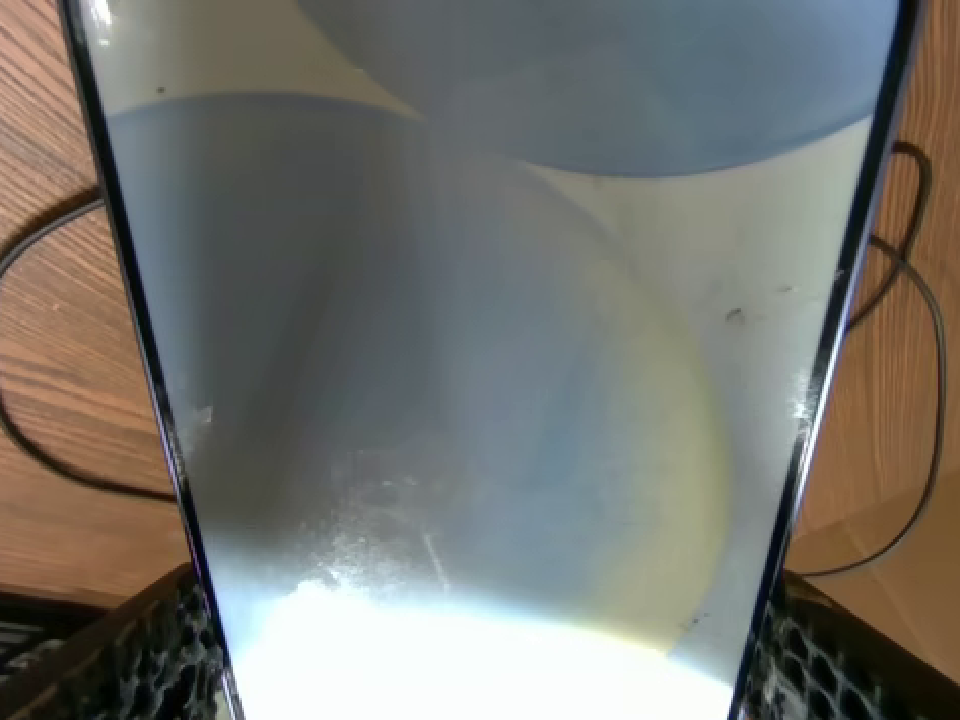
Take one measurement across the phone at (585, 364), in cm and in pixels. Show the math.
Real size ≈ 7.6 cm
Edge pixels: (145, 364), (833, 364)
Size in the image = 833 − 145 = 688 px
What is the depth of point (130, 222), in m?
0.07
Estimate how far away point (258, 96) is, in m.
0.06
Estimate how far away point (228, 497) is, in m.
0.08
